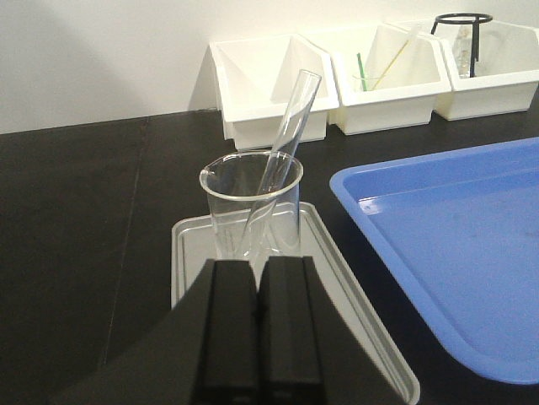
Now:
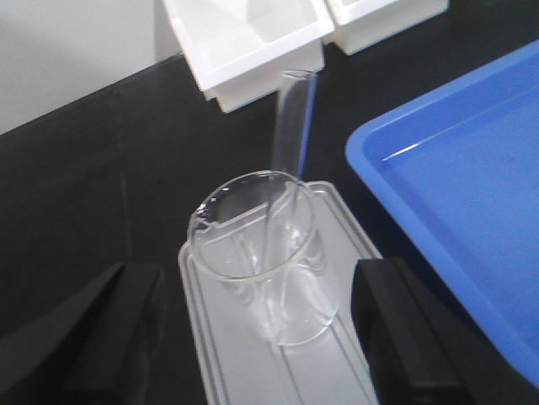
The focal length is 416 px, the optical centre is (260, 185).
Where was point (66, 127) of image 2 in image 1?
[96, 135]
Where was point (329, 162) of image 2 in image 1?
[315, 196]
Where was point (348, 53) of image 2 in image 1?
[346, 133]
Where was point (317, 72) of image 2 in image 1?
[319, 140]
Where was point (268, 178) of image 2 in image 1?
[267, 157]
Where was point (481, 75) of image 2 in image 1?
[444, 156]
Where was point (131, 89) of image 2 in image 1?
[161, 123]
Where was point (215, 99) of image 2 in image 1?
[232, 139]
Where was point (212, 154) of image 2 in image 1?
hidden
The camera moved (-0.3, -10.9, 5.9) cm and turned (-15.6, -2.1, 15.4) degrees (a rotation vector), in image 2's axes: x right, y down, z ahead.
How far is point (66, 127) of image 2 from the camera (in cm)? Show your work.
In image 1: (96, 135)
Lens distortion: small
Without the rotation = (96, 135) rotated by (15.6, 2.1, -15.4) degrees = (81, 63)
Parallax in y = 63 - 127 = -64 px
Pixels from centre = 63 - 185 = -122 px
Depth = (focal length * move down - pixels from centre * move ahead) / parallax = (416 * (-10.9) - (-122) * 5.9) / (-64) = (-4534.4 - (-719.8)) / (-64) = -3814.6 / (-64) = 59.6 cm
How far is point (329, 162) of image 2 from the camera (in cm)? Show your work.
In image 1: (315, 196)
Lens distortion: small
Without the rotation = (315, 196) rotated by (15.6, 2.1, -15.4) degrees = (318, 64)
Parallax in y = 64 - 162 = -98 px
Pixels from centre = 64 - 185 = -121 px
Depth = (focal length * move down - pixels from centre * move ahead) / parallax = (416 * (-10.9) - (-121) * 5.9) / (-98) = (-4534.4 - (-713.9)) / (-98) = -3820.5 / (-98) = 39.0 cm
